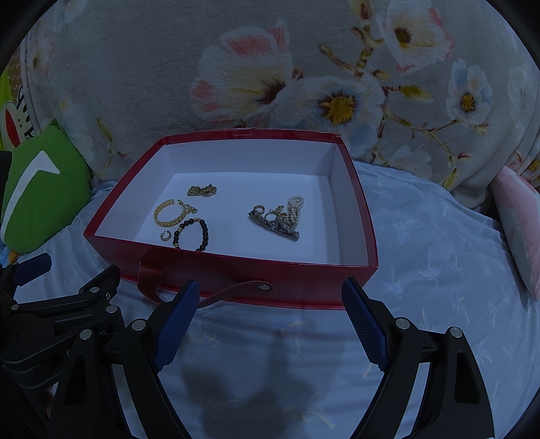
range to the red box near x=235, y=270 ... 174 mm
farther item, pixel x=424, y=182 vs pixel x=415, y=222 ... pixel x=424, y=182
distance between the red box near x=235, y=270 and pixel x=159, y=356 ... 118 mm
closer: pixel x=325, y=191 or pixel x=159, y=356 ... pixel x=159, y=356
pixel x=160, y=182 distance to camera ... 354 mm
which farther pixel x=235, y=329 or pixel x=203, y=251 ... pixel x=203, y=251
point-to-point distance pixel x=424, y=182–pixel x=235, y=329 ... 482 mm
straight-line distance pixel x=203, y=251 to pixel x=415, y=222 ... 351 mm
